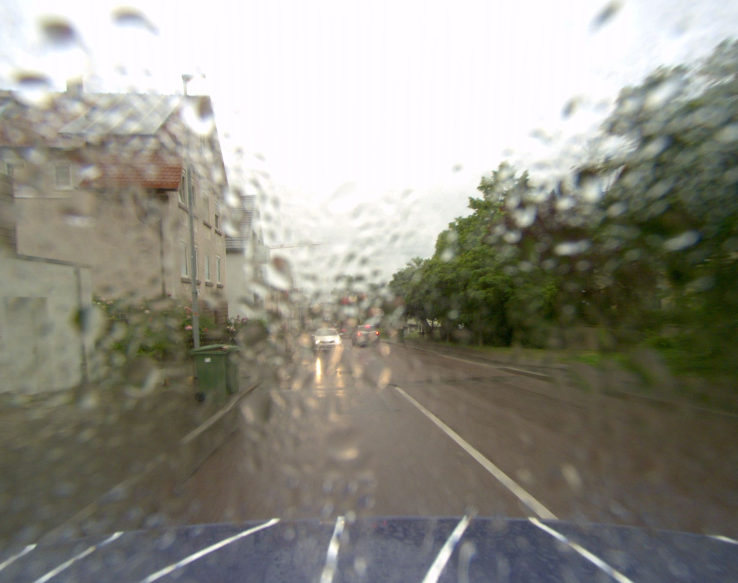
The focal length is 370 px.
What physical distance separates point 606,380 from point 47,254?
18.2m

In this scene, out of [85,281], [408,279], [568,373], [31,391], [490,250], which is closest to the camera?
[31,391]

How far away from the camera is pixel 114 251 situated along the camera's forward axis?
1321 centimetres

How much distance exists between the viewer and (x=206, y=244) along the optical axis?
17941mm

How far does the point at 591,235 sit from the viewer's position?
8463 mm

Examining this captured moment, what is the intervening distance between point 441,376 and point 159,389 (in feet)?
26.7

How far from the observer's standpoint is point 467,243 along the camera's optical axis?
26.5m

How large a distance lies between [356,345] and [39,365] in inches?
807

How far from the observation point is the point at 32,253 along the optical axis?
12789 mm

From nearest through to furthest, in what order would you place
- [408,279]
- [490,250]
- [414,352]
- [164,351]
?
[164,351] → [414,352] → [490,250] → [408,279]

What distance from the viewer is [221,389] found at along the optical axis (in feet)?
24.0

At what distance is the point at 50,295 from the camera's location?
785 centimetres

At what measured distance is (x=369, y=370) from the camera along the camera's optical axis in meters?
13.9

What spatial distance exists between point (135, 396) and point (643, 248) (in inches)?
445

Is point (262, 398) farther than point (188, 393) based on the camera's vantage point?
No

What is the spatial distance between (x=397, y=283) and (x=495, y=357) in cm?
1480

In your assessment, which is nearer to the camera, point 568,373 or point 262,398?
point 262,398

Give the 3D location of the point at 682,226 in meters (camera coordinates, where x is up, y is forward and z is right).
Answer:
(1.19, 7.84, 6.01)

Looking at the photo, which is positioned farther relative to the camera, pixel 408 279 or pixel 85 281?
pixel 408 279

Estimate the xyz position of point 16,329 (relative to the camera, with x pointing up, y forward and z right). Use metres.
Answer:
(-0.80, 7.23, -7.42)

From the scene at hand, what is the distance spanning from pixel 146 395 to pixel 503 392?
15.7 meters

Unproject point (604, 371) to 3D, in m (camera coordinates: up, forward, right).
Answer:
(-2.22, 10.42, 6.35)

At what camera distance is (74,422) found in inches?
231
